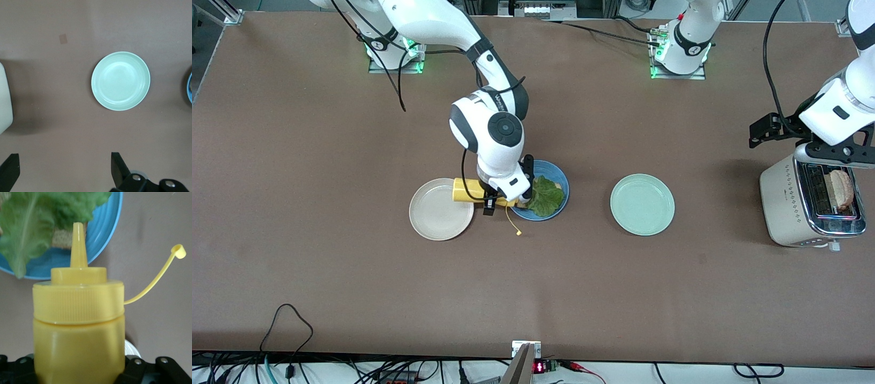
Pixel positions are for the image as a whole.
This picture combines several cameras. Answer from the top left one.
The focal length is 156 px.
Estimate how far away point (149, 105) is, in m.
0.564
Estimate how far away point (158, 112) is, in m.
0.569
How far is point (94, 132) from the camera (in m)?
0.585
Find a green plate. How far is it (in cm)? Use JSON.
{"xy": [121, 81], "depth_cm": 53.8}
